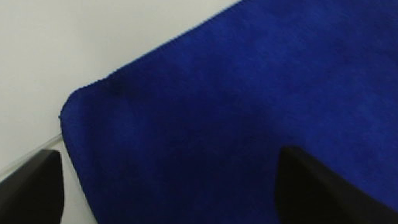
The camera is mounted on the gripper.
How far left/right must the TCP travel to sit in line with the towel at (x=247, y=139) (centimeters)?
4.5 right
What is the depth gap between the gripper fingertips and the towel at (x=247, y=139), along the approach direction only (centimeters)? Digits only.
8.2
